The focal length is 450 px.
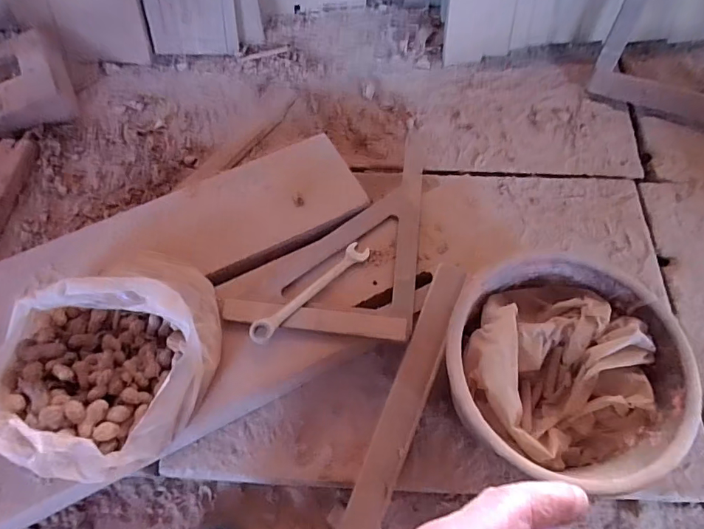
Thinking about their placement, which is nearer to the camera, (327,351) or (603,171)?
(327,351)

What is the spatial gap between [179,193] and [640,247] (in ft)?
2.250

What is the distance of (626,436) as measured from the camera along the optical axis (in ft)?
1.549

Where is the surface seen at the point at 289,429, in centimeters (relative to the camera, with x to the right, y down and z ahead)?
(-8.1, 21.3, 58.2)

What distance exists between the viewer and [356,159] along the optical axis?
75.7cm

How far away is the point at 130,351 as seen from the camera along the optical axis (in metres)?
0.534

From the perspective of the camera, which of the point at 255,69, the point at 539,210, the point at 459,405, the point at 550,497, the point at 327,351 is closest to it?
the point at 550,497

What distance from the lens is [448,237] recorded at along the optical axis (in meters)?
0.608

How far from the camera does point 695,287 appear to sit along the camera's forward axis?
0.657 meters

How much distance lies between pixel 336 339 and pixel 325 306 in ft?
0.140

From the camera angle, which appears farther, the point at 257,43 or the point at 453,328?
the point at 257,43

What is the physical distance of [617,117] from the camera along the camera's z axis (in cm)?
79.1

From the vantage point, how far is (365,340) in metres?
0.555

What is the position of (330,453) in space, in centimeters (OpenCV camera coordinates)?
(-2.8, 23.7, 56.6)

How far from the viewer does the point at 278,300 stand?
1.839 ft

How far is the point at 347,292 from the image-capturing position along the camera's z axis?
571 millimetres

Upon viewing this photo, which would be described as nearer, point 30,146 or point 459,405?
point 459,405

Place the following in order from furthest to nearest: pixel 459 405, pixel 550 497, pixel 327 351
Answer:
1. pixel 327 351
2. pixel 459 405
3. pixel 550 497

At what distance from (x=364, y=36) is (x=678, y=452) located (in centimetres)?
82.1

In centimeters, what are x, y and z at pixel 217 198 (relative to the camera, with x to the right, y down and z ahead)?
(-18.8, -9.2, 63.0)

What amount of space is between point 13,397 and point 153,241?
0.232 meters

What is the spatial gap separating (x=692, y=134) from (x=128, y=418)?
93.5cm

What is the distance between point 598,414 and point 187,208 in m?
0.555
